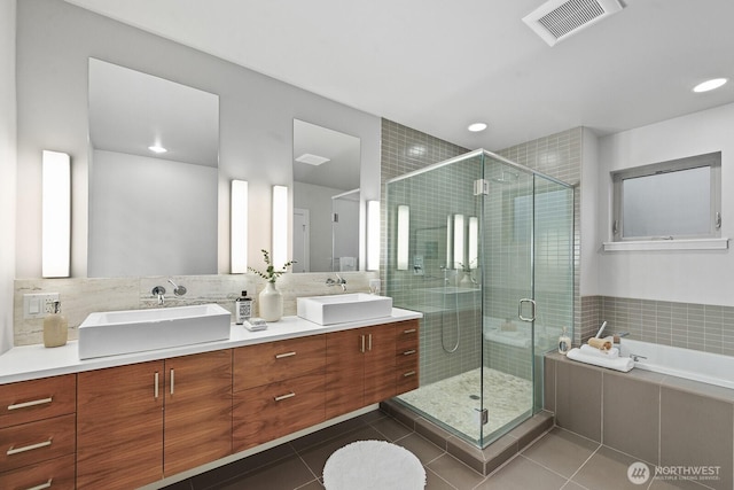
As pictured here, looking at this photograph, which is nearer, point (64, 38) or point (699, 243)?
point (64, 38)

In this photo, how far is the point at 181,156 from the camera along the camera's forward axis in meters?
1.94

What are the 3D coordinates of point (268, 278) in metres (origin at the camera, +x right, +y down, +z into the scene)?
(-0.66, 0.22, 2.14)

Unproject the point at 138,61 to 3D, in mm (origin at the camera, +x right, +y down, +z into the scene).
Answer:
(-1302, -1045, 1812)

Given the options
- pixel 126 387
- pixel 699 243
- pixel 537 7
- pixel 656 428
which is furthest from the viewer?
pixel 699 243

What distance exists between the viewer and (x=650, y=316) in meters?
2.84

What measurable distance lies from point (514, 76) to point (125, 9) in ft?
7.67

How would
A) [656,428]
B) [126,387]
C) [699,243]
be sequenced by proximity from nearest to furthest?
[126,387] → [656,428] → [699,243]

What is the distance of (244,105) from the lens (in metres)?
2.15

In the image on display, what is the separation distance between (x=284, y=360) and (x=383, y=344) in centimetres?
71

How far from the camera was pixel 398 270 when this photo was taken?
2869mm

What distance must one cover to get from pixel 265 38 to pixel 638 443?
139 inches

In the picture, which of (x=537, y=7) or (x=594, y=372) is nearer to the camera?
(x=537, y=7)

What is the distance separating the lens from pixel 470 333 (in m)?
2.52

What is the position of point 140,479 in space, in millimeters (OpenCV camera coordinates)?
(-961, 993, 1351)

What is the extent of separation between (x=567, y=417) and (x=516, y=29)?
2744 mm

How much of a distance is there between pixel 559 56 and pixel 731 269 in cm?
219

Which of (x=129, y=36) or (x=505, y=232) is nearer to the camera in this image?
(x=129, y=36)

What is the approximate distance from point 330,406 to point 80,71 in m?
2.28

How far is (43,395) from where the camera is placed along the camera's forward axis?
1170mm

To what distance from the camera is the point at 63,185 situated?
1576mm

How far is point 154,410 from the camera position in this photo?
137 cm

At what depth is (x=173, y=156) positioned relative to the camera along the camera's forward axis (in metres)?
1.92
